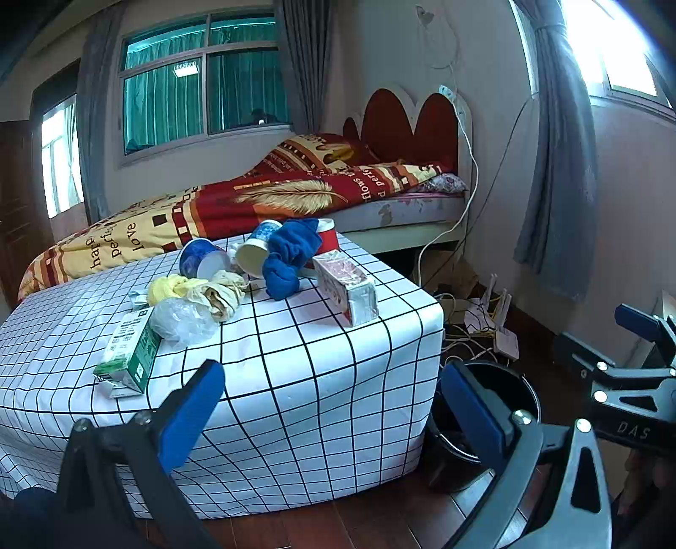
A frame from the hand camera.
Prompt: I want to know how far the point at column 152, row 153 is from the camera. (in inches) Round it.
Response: 61

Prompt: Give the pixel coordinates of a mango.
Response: Not found

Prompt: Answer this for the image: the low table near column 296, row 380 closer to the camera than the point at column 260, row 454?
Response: Yep

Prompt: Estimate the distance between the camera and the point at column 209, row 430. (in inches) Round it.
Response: 9

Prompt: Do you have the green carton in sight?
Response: Yep

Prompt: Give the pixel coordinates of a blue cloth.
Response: column 292, row 258

